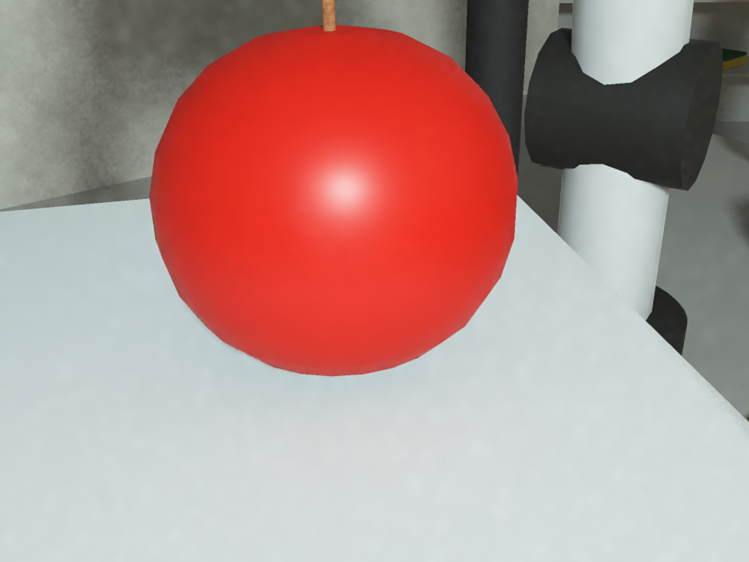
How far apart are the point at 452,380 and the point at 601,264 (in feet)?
1.445

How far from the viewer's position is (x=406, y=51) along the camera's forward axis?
0.502 ft

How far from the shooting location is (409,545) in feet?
0.438

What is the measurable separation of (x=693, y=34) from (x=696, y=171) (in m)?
1.413

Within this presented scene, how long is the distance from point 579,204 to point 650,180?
0.166ft

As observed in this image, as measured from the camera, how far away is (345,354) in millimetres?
154

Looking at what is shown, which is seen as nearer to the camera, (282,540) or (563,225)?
(282,540)

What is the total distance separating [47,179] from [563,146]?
0.629 metres

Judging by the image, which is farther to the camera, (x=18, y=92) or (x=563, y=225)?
(x=18, y=92)

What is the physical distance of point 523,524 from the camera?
0.137m

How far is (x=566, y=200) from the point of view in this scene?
59.7 centimetres

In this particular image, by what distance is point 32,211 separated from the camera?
0.263 meters

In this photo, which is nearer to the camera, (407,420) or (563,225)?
(407,420)

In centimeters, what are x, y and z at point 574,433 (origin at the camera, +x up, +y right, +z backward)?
(-2.8, 3.7, -15.8)

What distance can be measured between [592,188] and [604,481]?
17.68 inches

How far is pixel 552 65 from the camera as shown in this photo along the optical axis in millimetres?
554

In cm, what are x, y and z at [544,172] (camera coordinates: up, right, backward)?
(12.9, 20.3, -101.2)

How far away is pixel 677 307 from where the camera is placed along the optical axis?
25.11 inches

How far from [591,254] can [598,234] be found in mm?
16

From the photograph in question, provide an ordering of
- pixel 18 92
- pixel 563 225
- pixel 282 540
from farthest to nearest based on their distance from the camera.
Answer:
pixel 18 92, pixel 563 225, pixel 282 540

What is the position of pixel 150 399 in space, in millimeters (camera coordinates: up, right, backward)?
(-24, -45, -171)

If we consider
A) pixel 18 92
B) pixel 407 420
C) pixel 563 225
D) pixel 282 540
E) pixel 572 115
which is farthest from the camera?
pixel 18 92

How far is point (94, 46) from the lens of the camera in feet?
3.055
